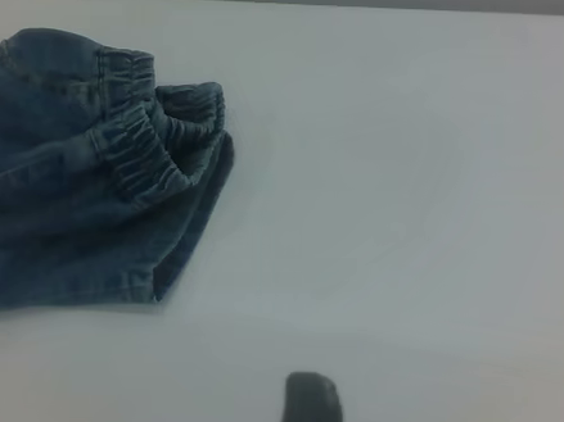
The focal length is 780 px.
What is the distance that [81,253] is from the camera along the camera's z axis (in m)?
0.538

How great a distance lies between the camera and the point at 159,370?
1.645ft

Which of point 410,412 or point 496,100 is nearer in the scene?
point 410,412

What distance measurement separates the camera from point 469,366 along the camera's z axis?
497mm

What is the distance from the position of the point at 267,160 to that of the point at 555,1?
0.339m

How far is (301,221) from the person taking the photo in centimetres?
58.5

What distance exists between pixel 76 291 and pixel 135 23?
341 mm

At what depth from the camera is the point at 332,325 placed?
1.707 feet

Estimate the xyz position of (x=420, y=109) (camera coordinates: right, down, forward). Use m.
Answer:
(0.115, -0.084, 0.662)

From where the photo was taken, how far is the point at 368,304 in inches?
20.88

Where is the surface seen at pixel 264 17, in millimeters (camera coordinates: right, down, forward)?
(-18, -190, 766)

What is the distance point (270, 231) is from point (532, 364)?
199 mm

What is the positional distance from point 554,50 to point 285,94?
23.7cm

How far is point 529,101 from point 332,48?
18.0 cm

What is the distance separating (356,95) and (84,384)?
339 mm

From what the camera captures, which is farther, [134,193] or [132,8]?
[132,8]

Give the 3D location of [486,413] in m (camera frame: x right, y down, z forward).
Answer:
(0.121, 0.121, 0.476)

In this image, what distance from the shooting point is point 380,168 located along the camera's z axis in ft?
2.026

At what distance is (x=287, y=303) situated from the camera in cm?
53.4

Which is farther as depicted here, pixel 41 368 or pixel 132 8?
pixel 132 8

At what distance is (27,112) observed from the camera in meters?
0.599
